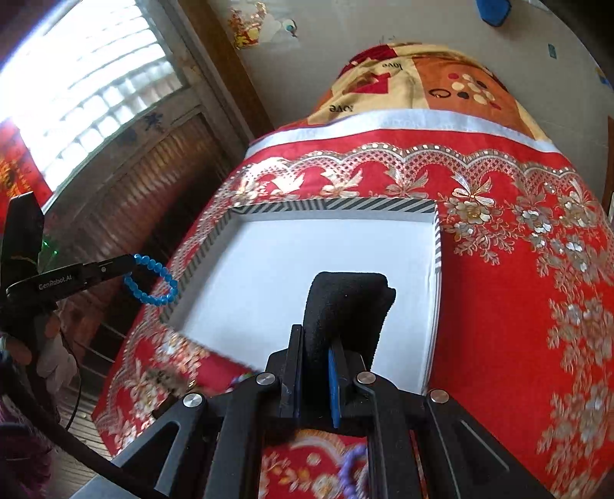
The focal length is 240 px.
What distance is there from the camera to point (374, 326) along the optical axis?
11.4 centimetres

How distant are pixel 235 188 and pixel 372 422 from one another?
0.525 metres

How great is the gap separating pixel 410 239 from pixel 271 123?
0.775 m

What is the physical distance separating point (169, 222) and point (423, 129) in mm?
624

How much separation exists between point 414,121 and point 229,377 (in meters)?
0.484

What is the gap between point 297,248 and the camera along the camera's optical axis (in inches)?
12.56

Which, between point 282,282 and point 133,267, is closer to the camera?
point 133,267

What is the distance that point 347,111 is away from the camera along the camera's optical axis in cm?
40.8

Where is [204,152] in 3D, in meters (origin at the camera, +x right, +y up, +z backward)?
(-0.316, 0.363, -0.601)

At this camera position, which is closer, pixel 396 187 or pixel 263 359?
pixel 263 359

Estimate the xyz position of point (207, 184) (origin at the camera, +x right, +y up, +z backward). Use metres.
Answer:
(-0.309, 0.269, -0.639)

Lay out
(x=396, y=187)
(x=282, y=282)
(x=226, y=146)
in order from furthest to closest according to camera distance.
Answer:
(x=226, y=146)
(x=396, y=187)
(x=282, y=282)

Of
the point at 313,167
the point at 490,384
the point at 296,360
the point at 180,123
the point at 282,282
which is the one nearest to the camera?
the point at 296,360

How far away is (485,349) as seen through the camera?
165mm

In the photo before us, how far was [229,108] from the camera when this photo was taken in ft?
2.035

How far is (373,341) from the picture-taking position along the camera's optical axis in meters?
0.116

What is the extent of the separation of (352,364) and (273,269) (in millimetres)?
234

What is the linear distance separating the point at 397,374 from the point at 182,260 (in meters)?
0.417

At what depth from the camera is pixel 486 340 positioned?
0.555 feet

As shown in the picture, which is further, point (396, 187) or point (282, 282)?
point (396, 187)

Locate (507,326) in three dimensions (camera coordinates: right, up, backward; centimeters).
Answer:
(19.4, -5.2, -16.7)

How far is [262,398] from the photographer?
0.070 metres

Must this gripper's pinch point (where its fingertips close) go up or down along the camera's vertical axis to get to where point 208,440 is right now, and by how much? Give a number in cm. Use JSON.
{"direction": "down", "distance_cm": 1.9}

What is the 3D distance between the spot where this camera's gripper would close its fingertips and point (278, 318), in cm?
13.9

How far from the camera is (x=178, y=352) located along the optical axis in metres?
0.284

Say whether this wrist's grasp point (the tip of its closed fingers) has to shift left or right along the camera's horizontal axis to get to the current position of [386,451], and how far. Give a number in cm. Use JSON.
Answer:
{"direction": "right", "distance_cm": 1.9}

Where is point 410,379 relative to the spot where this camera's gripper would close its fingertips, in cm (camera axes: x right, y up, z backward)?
(8.7, -5.7, -4.8)
